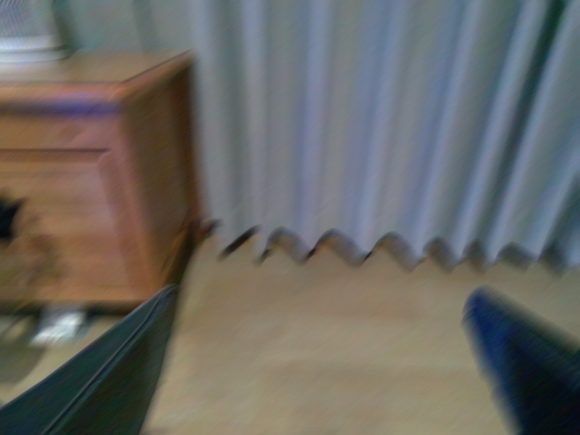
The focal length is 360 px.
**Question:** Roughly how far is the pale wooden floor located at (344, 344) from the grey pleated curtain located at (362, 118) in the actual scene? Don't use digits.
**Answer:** Forty-nine centimetres.

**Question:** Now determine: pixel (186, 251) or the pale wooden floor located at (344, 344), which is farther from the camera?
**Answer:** Pixel (186, 251).

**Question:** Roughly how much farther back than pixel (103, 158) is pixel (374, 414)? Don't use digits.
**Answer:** Nine centimetres.

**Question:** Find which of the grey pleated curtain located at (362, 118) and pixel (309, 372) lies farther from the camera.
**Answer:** The grey pleated curtain located at (362, 118).

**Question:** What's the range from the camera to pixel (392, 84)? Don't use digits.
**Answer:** Seventy-three centimetres.

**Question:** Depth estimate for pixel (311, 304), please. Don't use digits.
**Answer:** Eighty-five centimetres.

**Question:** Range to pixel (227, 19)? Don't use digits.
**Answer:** Seventy-three centimetres.

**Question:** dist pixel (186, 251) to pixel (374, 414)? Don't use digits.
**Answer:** Sixty-five centimetres.

